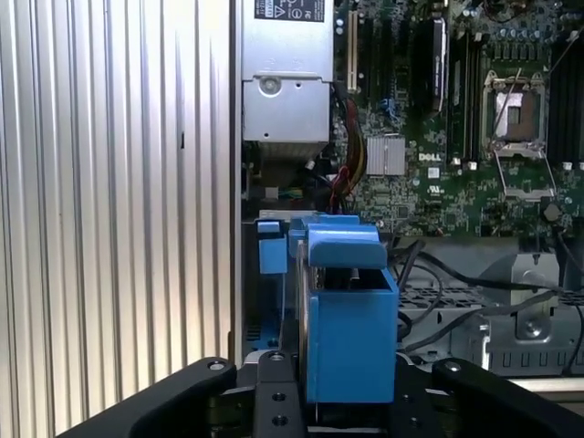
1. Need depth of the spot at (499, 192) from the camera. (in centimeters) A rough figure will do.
43
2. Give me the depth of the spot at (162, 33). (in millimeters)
409
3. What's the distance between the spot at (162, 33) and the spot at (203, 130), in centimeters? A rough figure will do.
12
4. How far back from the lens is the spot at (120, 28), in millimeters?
403
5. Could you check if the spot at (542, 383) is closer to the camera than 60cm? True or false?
True.
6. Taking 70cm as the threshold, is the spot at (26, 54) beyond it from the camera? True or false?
False.
